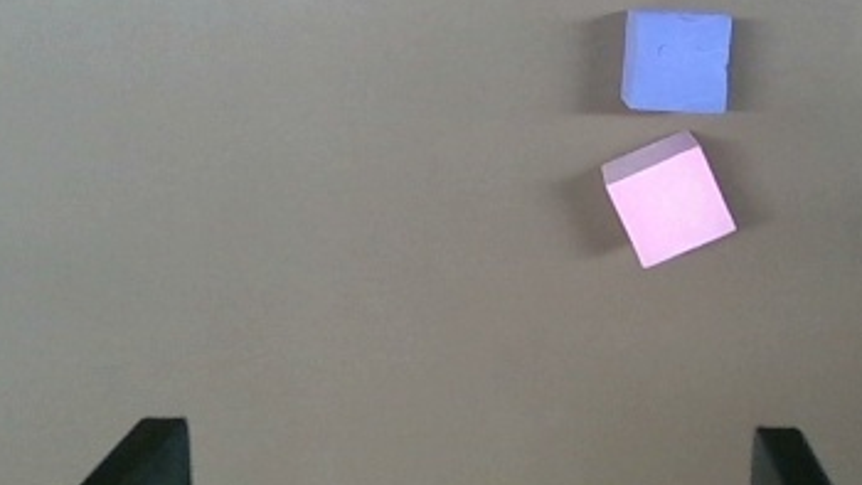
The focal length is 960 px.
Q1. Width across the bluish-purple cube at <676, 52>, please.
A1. Roughly 6 centimeters.

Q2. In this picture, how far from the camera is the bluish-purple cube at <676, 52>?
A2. I'd say 58 centimeters.

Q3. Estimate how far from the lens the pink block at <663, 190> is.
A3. The depth is 59 centimeters.

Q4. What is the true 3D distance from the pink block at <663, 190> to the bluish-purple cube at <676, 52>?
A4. 9 centimeters

